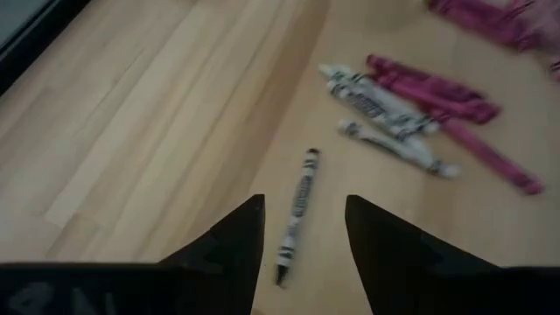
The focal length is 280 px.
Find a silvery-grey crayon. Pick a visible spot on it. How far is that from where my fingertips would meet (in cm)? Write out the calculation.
Where the fingertips would meet: pixel (308, 209), depth ≈ 11.0 cm
Silvery-grey crayon: pixel (286, 252), depth ≈ 17.5 cm
Ahead = object depth - fingertip depth = 17.5 - 11.0 = 6.5 cm
Right of the fingertips ≈ -0.7 cm
Down from the fingertips ≈ 3.8 cm
Distance = sqrt(ahead^2 + right^2 + down^2) = sqrt(6.5^2 + (-0.7)^2 + 3.8^2) = 7.6 cm
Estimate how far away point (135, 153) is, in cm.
22.5
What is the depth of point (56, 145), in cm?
23.8
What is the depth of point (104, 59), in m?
0.28
